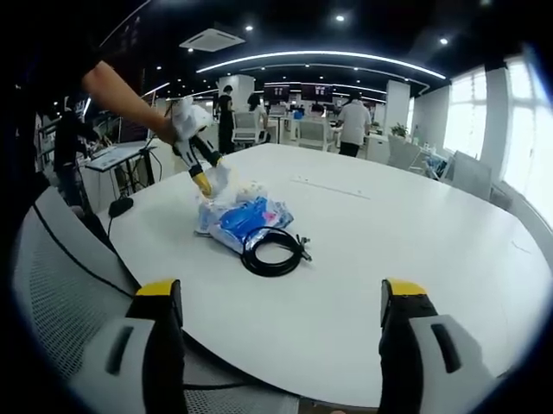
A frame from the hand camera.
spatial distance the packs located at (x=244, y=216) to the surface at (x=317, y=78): 262.4 in
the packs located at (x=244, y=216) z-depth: 14.1 in
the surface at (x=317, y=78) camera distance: 204.0 in
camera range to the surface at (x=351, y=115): 94.8 in
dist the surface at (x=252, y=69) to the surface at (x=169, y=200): 246.6 in
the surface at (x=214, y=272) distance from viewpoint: 11.2 in
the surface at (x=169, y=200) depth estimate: 19.5 in
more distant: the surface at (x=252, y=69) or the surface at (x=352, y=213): the surface at (x=252, y=69)
